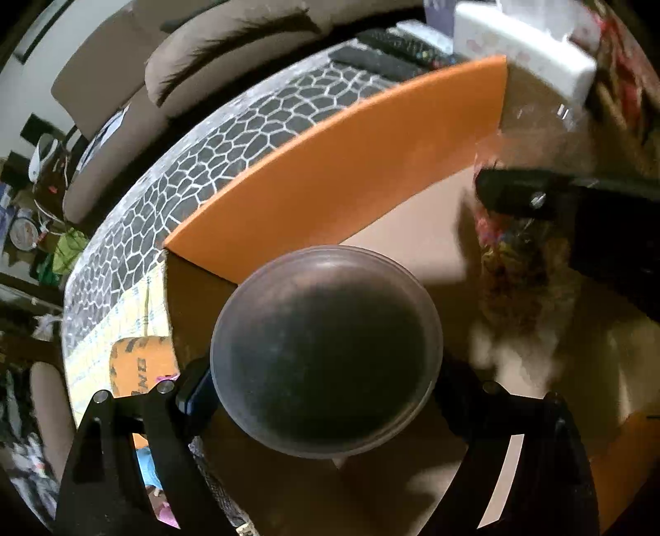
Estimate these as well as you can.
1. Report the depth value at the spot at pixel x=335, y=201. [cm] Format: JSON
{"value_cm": 14.2}
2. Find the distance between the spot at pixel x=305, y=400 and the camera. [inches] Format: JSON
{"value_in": 2.9}
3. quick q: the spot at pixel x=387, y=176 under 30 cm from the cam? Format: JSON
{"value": true}
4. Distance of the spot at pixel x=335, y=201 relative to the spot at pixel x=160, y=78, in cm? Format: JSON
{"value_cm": 75.6}
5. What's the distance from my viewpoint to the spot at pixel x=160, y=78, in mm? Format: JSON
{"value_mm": 452}
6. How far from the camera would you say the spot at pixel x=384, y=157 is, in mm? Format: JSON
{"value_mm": 129}
